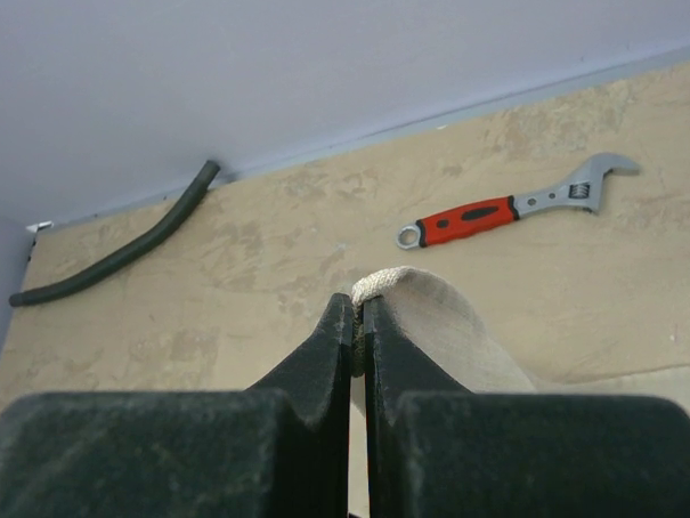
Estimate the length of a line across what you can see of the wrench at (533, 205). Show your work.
True size ≈ 23.4 cm
Endpoints: (422, 247), (639, 167)
Apparent size = sqrt((639 - 422)^2 + (247 - 167)^2) = 231 px
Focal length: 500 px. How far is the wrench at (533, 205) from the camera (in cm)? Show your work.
Distance = focal length * true size / apparent size = 500 * 23.4 / 231 = 50.6 cm
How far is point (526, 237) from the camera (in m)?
0.514
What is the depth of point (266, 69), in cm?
57.7
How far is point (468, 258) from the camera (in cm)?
52.8
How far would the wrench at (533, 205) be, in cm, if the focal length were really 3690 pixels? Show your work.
Distance = focal length * true size / apparent size = 3690 * 23.4 / 231 = 373.8 cm
